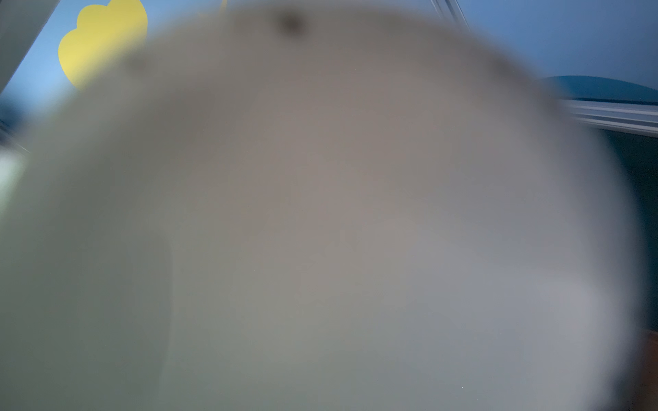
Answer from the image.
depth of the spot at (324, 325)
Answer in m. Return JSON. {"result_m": 0.059}
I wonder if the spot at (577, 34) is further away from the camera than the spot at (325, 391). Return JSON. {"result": true}
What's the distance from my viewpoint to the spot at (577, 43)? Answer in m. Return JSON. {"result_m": 0.412}
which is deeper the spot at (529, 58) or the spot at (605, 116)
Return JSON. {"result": "spot at (529, 58)"}
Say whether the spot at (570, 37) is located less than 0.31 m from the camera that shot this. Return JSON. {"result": false}
